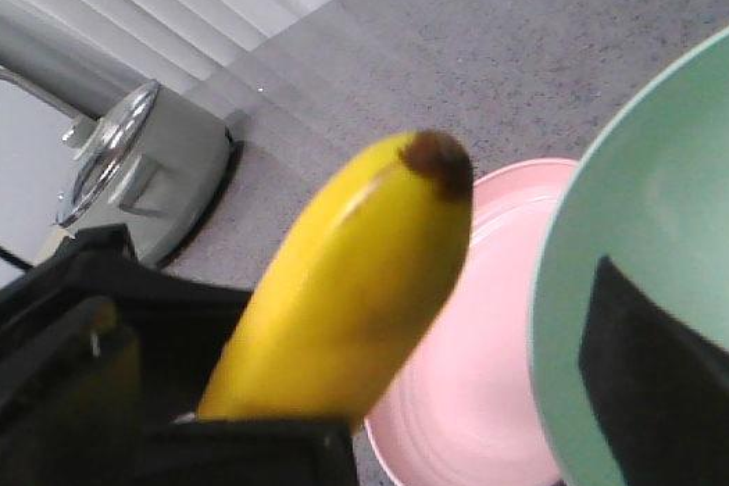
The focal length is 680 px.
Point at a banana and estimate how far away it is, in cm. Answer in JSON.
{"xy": [356, 283], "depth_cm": 12.1}
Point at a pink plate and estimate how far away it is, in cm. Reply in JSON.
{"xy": [454, 432], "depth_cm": 37.7}
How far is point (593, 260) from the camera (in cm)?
27.0
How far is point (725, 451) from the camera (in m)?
0.08
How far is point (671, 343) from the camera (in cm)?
9.0
